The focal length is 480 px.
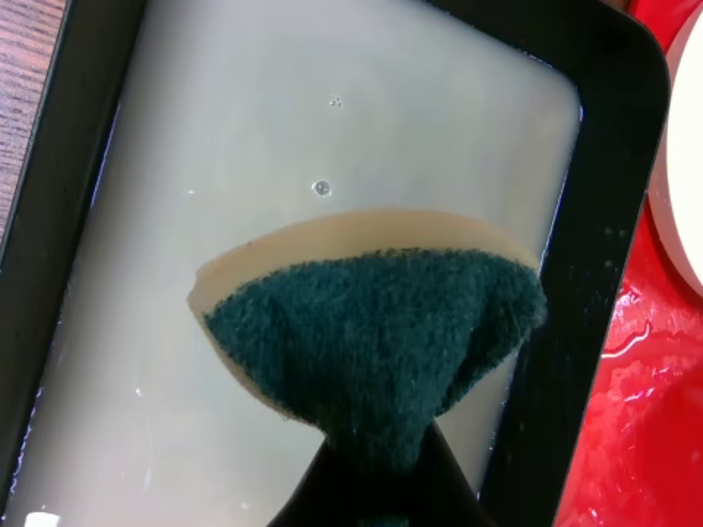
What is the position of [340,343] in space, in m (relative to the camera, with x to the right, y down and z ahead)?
(-0.001, 0.012, 0.069)

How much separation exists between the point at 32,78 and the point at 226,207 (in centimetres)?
6.7

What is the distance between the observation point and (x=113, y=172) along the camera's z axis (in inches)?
6.18

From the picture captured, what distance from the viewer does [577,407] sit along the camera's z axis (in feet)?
0.55

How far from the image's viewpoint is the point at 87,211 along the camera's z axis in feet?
0.51

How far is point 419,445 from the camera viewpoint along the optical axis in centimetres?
7.1

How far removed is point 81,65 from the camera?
0.13 m

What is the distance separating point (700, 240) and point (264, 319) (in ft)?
0.81

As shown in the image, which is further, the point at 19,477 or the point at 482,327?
the point at 19,477

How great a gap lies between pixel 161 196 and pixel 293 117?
52 millimetres

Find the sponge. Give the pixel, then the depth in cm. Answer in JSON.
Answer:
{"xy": [374, 337], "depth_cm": 6.8}

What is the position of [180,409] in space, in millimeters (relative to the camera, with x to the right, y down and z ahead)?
(-59, 51, 169)

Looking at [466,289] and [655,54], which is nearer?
[466,289]

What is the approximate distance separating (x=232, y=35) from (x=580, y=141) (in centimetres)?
14.7

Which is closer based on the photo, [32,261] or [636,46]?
[32,261]

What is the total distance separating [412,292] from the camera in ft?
0.23

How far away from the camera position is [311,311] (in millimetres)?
70

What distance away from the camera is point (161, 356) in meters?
0.17
